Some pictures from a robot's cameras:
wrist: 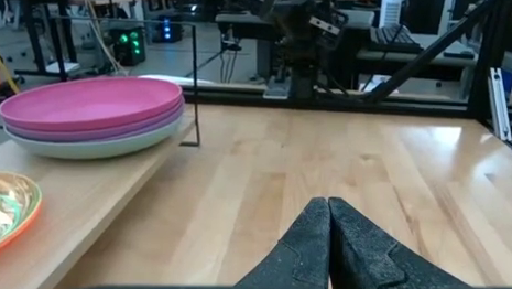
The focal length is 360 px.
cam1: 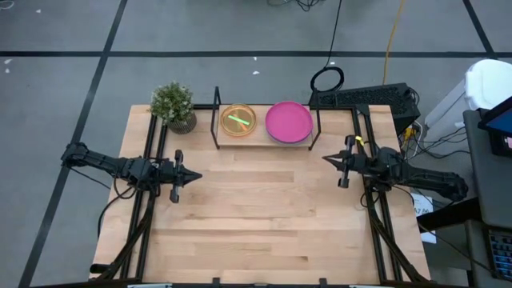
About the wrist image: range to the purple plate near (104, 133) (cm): 37.6
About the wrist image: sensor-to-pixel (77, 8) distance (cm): 391.5
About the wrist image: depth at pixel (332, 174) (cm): 47.2
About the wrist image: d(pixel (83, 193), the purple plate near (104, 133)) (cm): 6.4
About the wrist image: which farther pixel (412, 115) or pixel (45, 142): pixel (412, 115)
